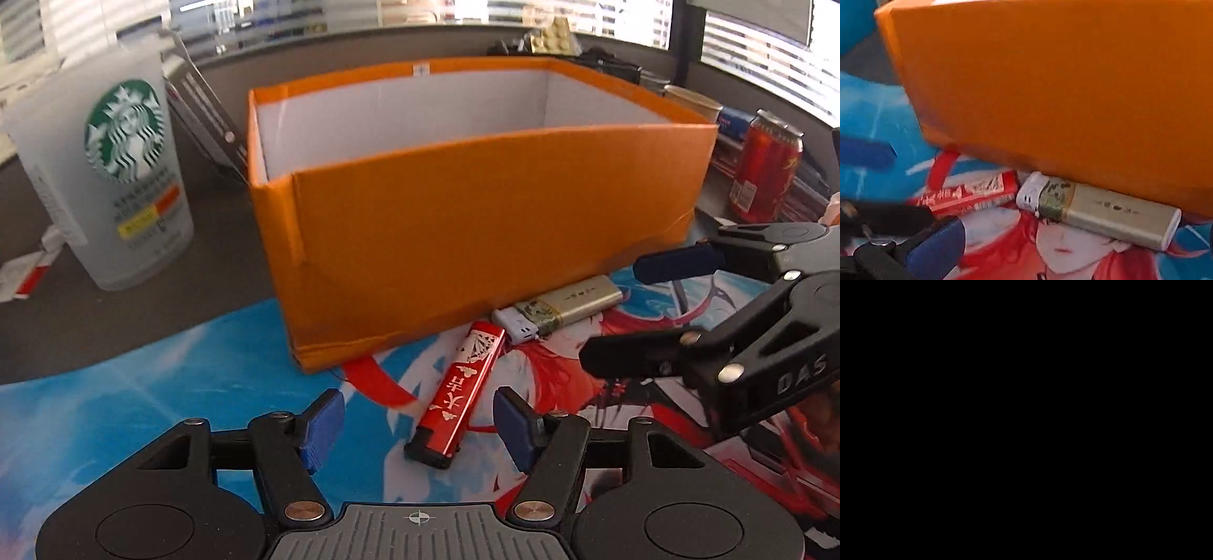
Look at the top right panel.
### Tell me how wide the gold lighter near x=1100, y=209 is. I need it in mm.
22

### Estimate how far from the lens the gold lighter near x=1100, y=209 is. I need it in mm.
182

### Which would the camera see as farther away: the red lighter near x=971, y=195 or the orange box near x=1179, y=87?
red lighter

